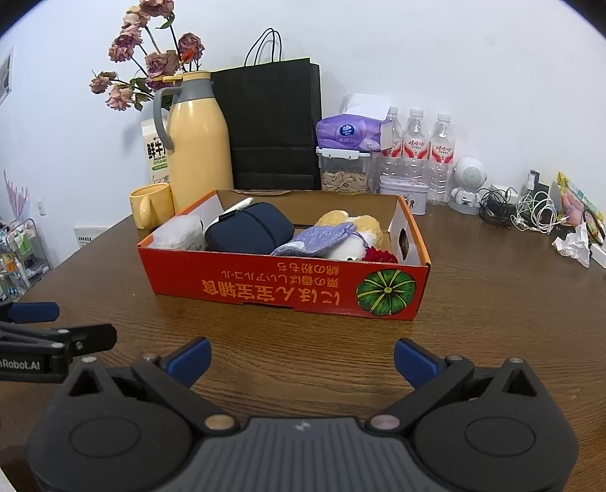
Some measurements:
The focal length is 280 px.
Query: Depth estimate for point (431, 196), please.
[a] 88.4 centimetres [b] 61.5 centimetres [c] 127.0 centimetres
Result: [b] 61.5 centimetres
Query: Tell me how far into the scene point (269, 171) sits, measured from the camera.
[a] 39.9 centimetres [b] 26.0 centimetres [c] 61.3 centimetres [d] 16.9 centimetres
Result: [c] 61.3 centimetres
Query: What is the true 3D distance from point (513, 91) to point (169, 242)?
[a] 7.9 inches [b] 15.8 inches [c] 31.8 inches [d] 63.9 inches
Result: [c] 31.8 inches
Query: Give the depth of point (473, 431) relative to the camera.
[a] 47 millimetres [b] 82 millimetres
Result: [a] 47 millimetres
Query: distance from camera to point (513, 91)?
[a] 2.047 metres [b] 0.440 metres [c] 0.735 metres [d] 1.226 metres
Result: [b] 0.440 metres
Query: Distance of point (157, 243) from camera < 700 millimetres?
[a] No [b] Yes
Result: [b] Yes
